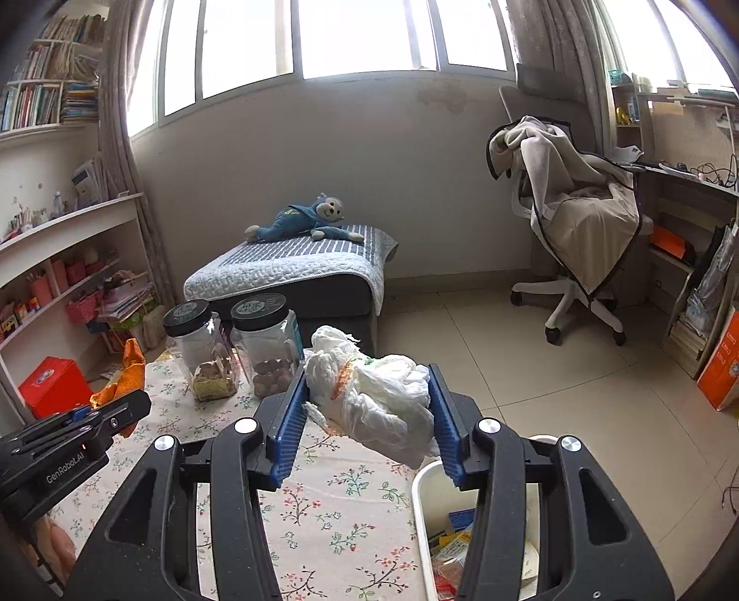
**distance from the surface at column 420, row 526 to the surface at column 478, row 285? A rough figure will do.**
1.3 m

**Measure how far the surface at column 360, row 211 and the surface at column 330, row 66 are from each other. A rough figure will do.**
0.7 m

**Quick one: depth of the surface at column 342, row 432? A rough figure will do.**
0.1 m

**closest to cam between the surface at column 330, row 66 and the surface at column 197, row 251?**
The surface at column 330, row 66

